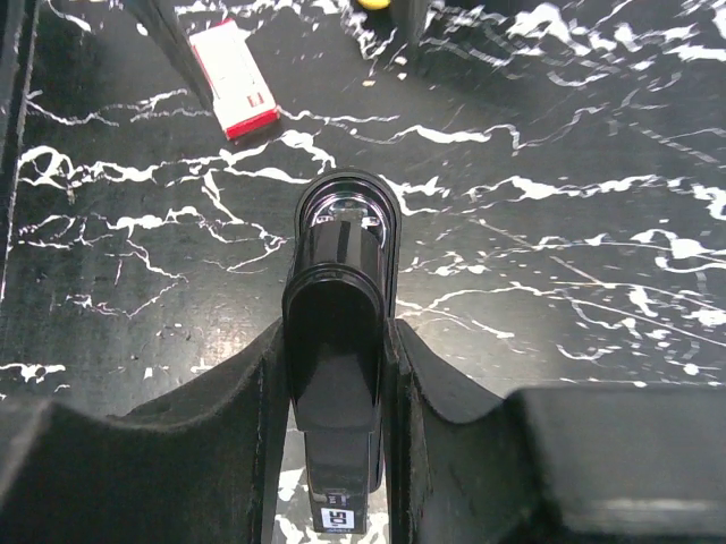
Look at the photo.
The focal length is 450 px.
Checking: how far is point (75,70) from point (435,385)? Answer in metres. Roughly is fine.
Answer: approximately 0.34 metres
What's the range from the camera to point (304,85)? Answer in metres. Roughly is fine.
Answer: approximately 0.31 metres
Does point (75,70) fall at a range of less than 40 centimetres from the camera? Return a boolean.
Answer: true
